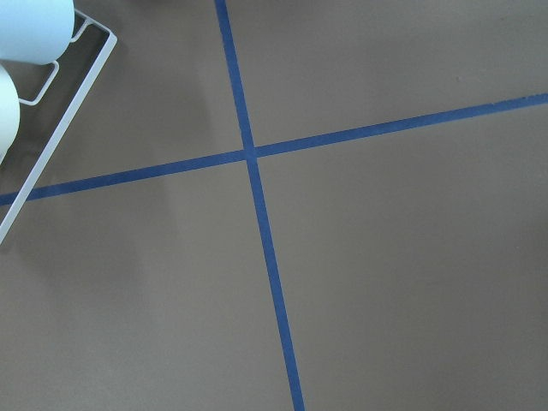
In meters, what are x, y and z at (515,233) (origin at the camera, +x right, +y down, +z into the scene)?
(0.229, 0.024, 0.377)

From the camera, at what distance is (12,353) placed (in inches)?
14.27

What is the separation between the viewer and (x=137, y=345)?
1.202 feet

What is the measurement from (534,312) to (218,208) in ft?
1.039

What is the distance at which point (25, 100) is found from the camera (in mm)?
330

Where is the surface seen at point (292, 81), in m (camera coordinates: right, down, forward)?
(0.016, -0.115, 0.364)

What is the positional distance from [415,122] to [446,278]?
15.0 centimetres

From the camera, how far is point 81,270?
0.362 m

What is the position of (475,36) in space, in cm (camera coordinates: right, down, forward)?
(18.7, -16.0, 37.0)

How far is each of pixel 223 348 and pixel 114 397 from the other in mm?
111

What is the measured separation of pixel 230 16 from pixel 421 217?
255mm

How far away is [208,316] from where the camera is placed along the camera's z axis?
1.207 feet

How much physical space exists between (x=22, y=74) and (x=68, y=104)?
46 mm

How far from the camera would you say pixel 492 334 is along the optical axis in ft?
1.243

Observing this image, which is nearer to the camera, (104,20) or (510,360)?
(104,20)

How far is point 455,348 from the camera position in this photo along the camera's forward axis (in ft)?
1.240

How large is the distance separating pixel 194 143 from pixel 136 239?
0.102 m

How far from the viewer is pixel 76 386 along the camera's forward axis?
365 mm

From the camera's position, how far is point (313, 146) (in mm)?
367
